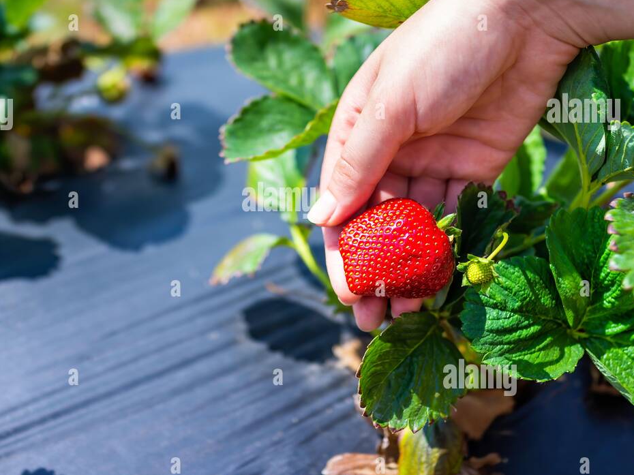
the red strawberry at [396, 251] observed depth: 17.8 in
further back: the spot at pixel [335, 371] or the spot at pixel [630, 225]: The spot at pixel [335, 371]
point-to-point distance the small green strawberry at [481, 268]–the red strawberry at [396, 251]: 1.3 in
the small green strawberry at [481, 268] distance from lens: 17.5 in
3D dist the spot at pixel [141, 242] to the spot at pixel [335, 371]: 6.4 in
